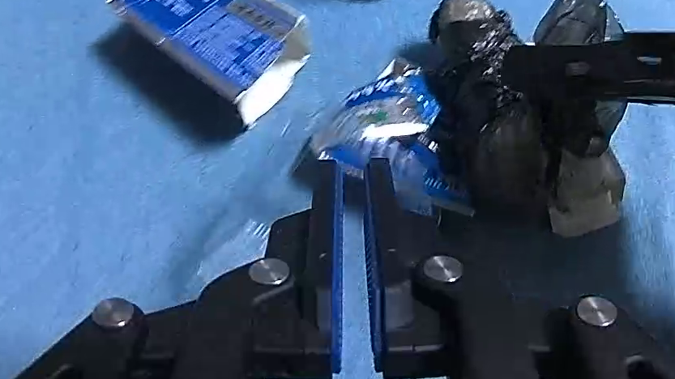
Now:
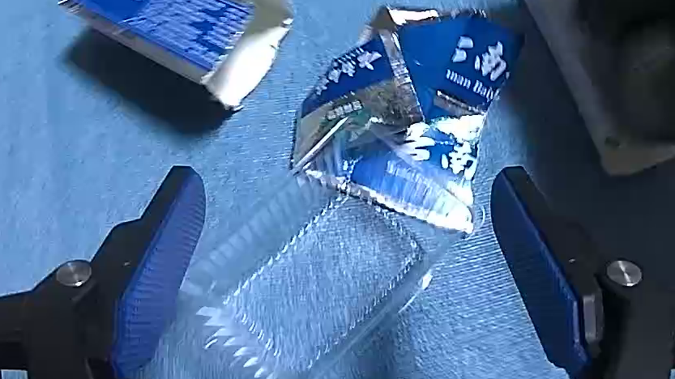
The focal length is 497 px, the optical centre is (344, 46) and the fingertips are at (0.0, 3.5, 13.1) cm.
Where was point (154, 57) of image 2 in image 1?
[192, 70]
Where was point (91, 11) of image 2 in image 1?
[136, 16]
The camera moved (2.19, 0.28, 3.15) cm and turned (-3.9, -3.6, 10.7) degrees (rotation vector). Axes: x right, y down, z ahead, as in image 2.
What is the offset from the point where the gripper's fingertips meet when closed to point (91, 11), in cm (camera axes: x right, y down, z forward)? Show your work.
In image 1: (136, 16)
Lens distortion: too large to triangulate
Estimated depth ≈ 19.2 cm
Right of the camera ≈ -10.8 cm
Down from the camera ≈ -1.5 cm
Offset = (right, down, depth) − fingertips = (-10.8, -1.5, 19.2) − (0.0, 3.5, 13.1) = (-10.8, -5.0, 6.1) cm
Would the fingertips close on that exact spot? no
